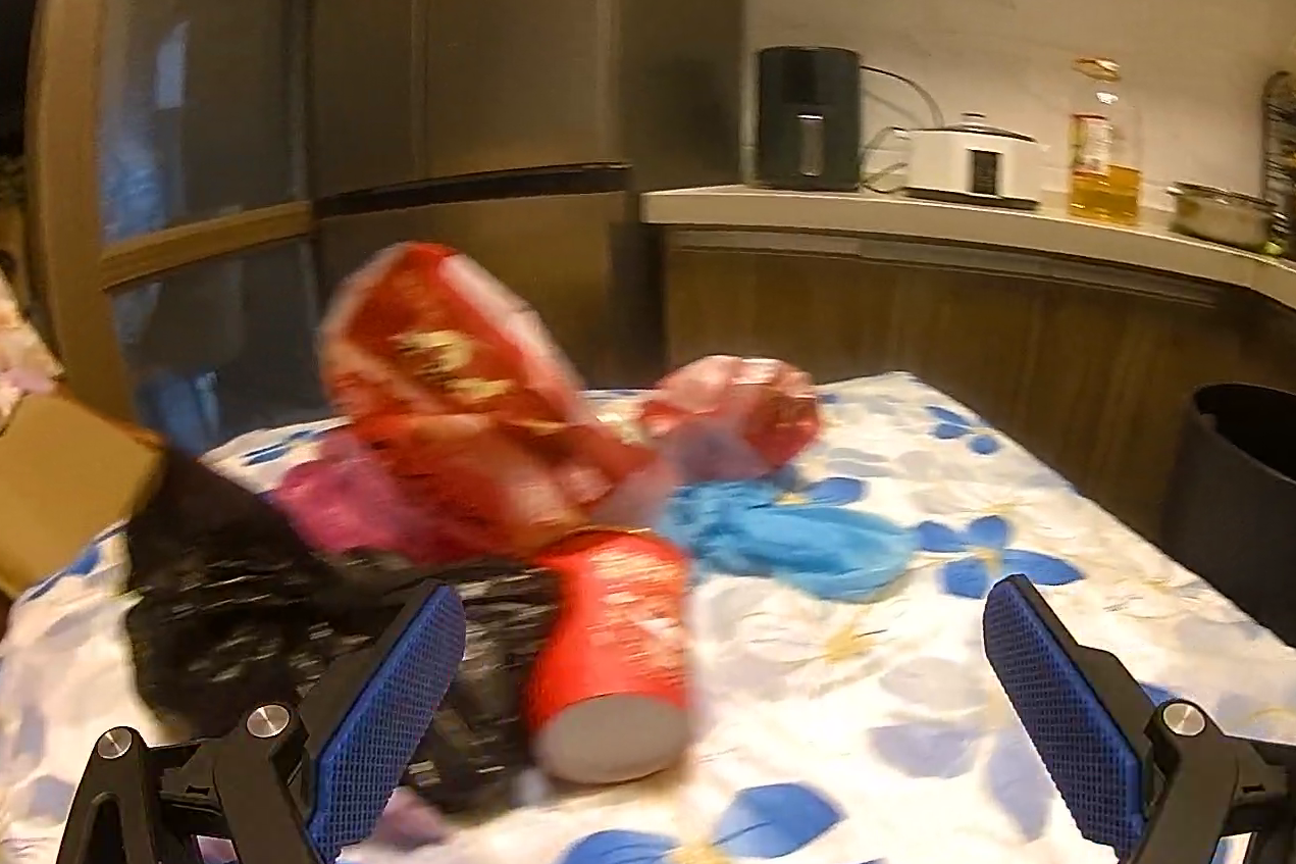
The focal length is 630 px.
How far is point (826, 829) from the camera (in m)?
0.175
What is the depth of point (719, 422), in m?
0.333
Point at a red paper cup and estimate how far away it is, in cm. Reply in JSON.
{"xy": [605, 702], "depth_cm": 17.1}
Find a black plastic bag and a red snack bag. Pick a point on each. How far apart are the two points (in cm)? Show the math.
Black plastic bag: pixel (237, 619), depth ≈ 15.5 cm
Red snack bag: pixel (724, 416), depth ≈ 33.3 cm
Offset across the image ≈ 17.5 cm
Depth offset = 33.3 − 15.5 = 17.8 cm
Distance = √(offset across the image² + depth offset²) = √(17.5² + 17.8²) = 25.0 cm
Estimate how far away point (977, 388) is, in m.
0.922
